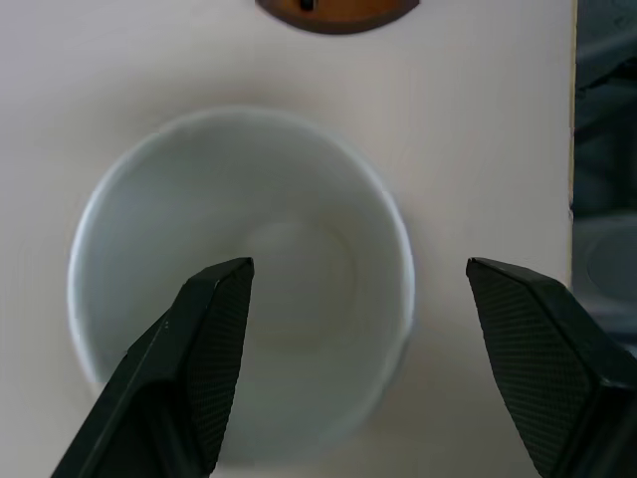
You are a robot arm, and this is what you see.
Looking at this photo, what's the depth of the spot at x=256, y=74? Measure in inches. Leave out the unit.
7.3
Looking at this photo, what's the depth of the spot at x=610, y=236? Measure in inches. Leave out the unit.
12.1
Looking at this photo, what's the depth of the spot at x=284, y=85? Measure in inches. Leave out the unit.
7.3
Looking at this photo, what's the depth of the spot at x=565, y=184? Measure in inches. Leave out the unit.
7.0
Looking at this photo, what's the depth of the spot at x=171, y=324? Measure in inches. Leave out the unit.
2.6
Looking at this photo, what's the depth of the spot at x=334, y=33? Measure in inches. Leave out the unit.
7.4
